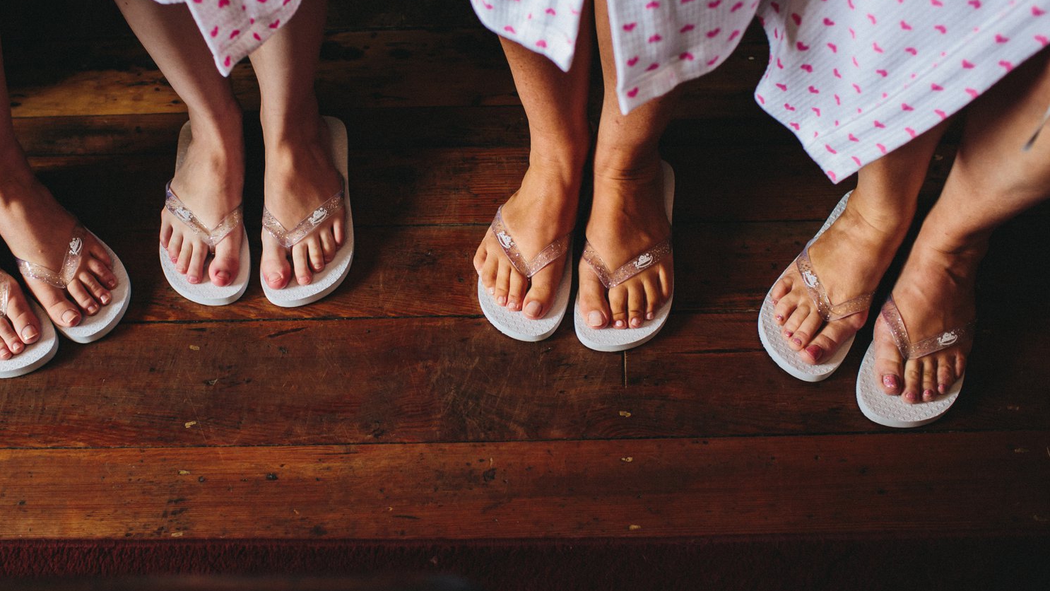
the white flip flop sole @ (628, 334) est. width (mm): 96
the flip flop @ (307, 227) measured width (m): 0.104
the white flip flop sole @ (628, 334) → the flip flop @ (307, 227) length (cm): 35.4
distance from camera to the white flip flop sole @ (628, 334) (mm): 1012
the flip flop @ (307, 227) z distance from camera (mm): 1056
